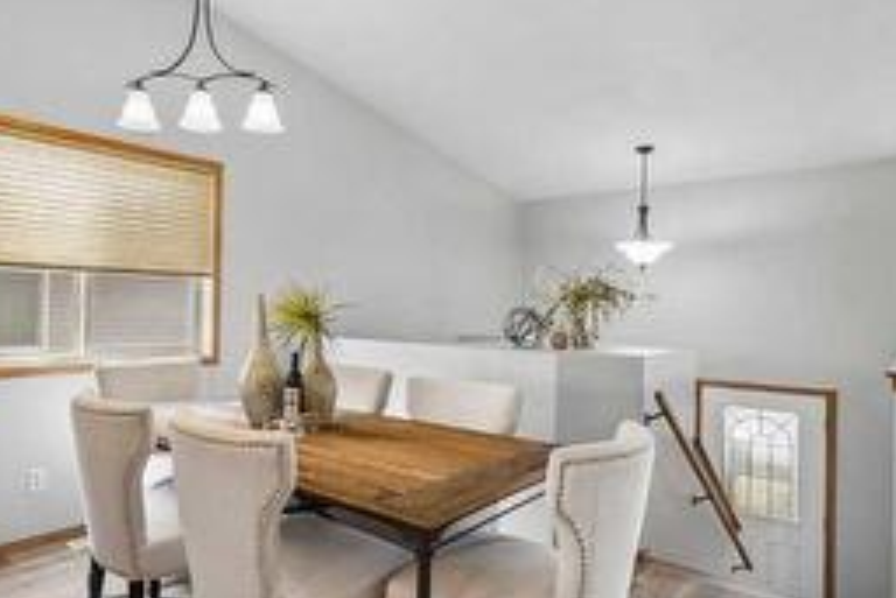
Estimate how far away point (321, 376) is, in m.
2.322
